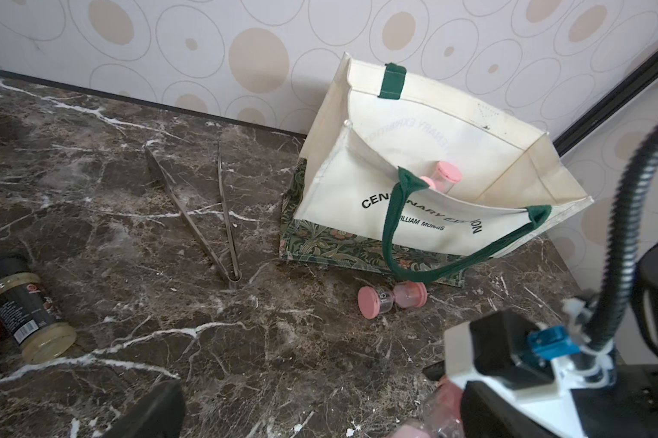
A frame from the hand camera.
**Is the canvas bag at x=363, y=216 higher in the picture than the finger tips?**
yes

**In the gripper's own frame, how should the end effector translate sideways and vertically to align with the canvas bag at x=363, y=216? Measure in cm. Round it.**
right 5 / down 6

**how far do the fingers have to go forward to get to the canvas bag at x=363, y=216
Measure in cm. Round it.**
28

